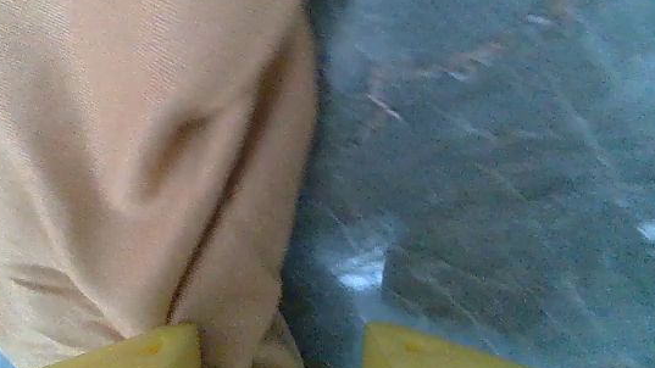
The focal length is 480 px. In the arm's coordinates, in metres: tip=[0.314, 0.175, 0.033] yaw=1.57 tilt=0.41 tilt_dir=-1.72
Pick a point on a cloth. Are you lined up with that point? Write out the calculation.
Cloth: pixel (99, 84)
Spot straight below the gripper: (309, 296)
Offset right in the picture ≈ -0.036 m
Offset up in the picture ≈ 0.049 m
Picture right, in the arm's axes = (cos(yaw), sin(yaw)) = (cos(1.57), sin(1.57)) = (0.001, 1.000)
Picture up, in the arm's axes = (-sin(yaw), cos(yaw)) = (-1.000, 0.001)
Move = offset right × picture right + offset up × picture up = -0.036 × (0.001, 1.000) + 0.049 × (-1.000, 0.001) = (-0.049, -0.036) m
Goal = tip + move = (0.314, 0.175) + (-0.049, -0.036) = (0.265, 0.139) m
Length of the move = √((-0.049)² + (-0.036)²) = 0.061 m
Lined up (within 0.02 m)? 0.061 ≥ 0.02, so no
